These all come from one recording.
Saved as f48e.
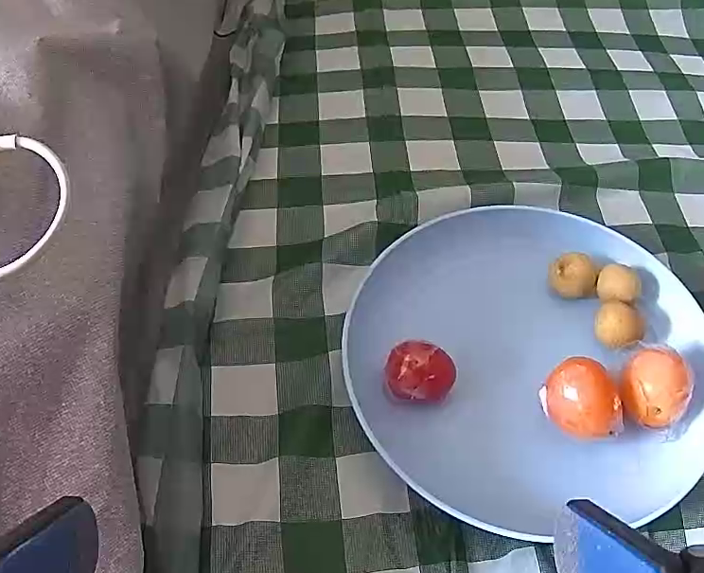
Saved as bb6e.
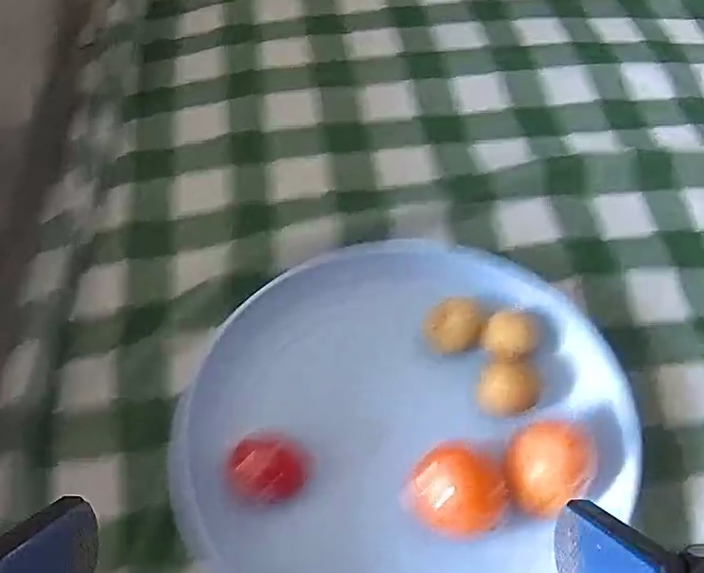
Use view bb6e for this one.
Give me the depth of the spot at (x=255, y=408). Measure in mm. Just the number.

308

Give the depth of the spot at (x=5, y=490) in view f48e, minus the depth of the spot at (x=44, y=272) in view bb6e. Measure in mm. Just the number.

-125

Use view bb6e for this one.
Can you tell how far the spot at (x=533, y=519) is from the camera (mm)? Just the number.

278

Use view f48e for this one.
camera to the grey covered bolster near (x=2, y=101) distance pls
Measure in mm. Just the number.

273

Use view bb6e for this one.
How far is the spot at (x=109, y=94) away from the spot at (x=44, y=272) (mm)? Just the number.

135

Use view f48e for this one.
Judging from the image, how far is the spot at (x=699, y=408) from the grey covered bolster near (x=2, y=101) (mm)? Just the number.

358

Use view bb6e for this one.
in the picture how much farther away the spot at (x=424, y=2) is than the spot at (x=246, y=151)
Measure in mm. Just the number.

77

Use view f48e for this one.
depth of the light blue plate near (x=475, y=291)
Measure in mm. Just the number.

376

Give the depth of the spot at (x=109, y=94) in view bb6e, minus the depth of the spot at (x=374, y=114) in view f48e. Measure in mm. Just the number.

-70

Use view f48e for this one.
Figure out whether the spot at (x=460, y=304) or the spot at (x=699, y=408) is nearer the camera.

spot at (x=699, y=408)

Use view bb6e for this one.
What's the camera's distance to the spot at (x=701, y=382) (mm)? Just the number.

318

